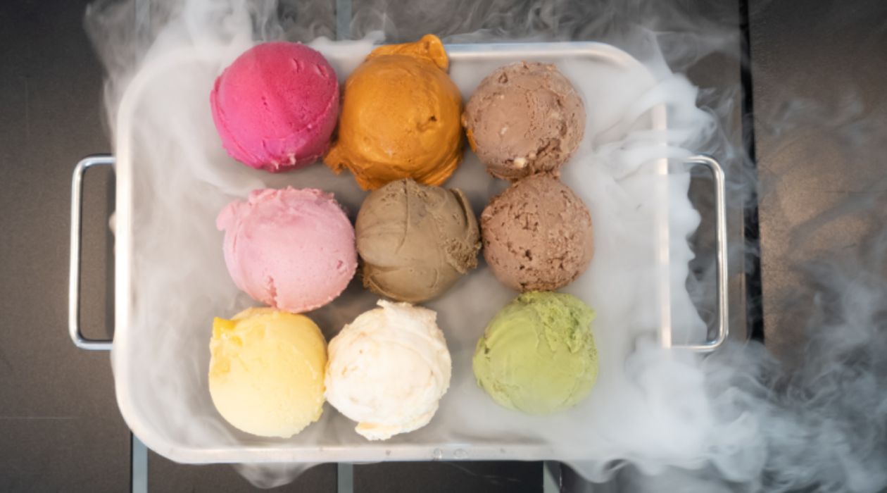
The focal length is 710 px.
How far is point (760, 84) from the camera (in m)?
0.42
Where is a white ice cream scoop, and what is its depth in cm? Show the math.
Location: (389, 370)
Edge pixels: (365, 435), (412, 306)
Size in pixels = √((412 − 365)² + (435 − 306)²) = 137 px
Actual size ≈ 6.2 cm
Distance = focal length × actual size / size in pixels = 710 × 6.2 / 137 = 32.1 cm
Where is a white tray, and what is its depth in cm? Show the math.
Location: (464, 313)
Edge pixels: (74, 282), (721, 251)
Size in pixels = √((721 − 74)² + (282 − 251)²) = 648 px
Actual size ≈ 32.7 cm
Distance = focal length × actual size / size in pixels = 710 × 32.7 / 648 = 35.8 cm
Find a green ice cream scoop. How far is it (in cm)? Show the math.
Location: (538, 353)
Edge pixels: (493, 398), (587, 305)
Size in pixels = √((587 − 493)² + (398 − 305)²) = 132 px
Actual size ≈ 6.1 cm
Distance = focal length × actual size / size in pixels = 710 × 6.1 / 132 = 32.8 cm
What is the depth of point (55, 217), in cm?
42.8
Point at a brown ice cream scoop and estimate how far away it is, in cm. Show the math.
Location: (415, 240)
Edge pixels: (362, 260), (474, 217)
Size in pixels = √((474 − 362)² + (260 − 217)²) = 120 px
Actual size ≈ 5.5 cm
Distance = focal length × actual size / size in pixels = 710 × 5.5 / 120 = 32.5 cm
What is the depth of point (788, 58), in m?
0.42
